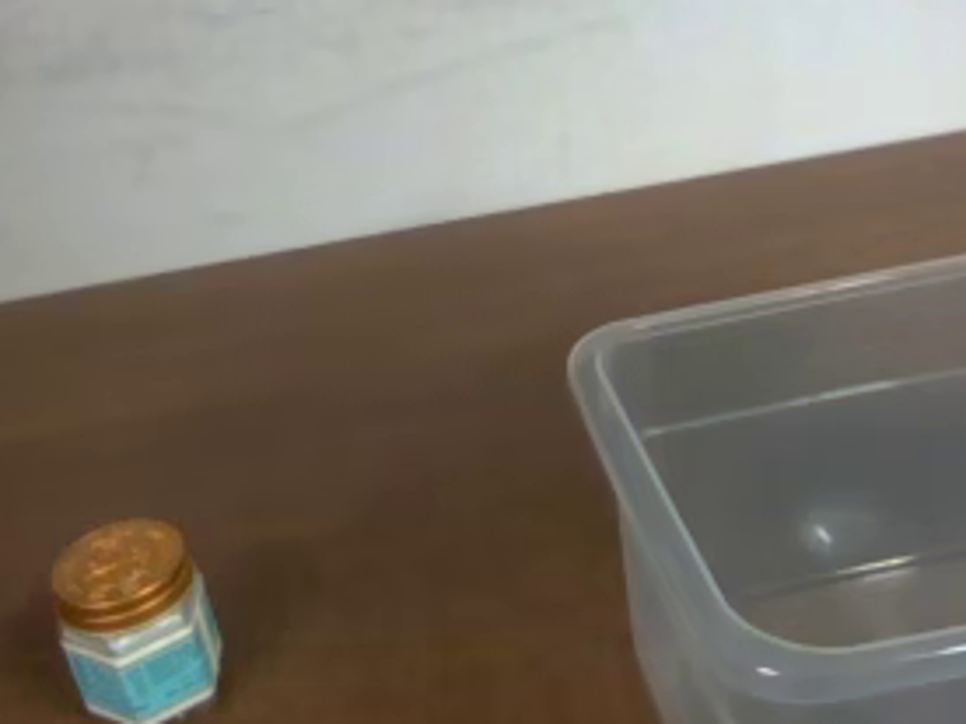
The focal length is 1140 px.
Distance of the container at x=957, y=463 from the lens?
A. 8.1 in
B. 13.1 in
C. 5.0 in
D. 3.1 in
B
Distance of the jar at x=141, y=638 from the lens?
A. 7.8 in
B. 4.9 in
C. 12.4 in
C
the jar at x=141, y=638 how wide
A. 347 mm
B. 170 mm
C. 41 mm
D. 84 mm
C
